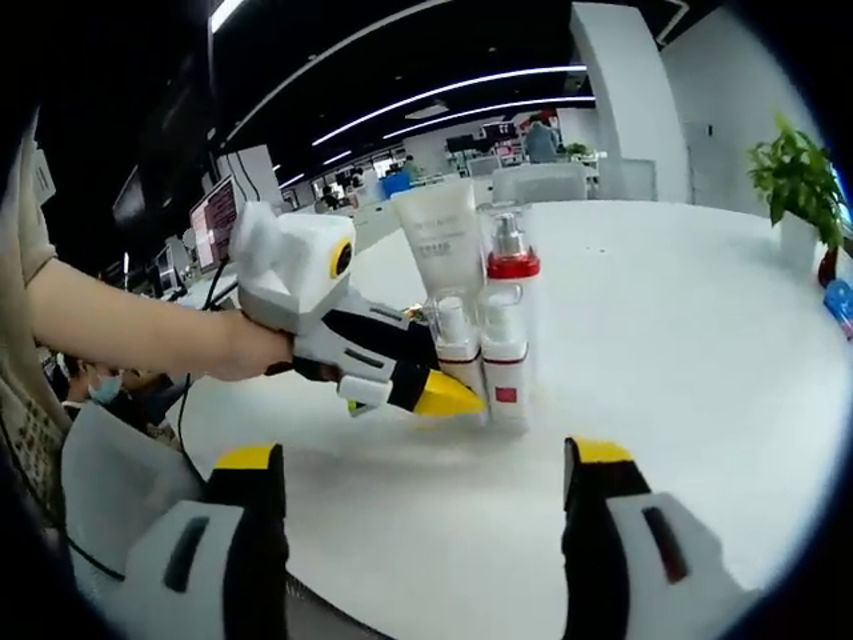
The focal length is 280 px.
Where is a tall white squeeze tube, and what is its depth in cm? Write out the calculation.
Pixel: (436, 214)
Edge pixels: (410, 247), (479, 237)
Size in pixels = sqrt((479 - 410)^2 + (247 - 237)^2) = 70 px
Physical size ≈ 5.1 cm
Distance from the camera = focal length * physical size / size in pixels = 280 * 5.1 / 70 = 20.4 cm
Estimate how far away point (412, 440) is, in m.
0.228
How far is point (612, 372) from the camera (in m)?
0.221
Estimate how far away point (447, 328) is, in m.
0.171
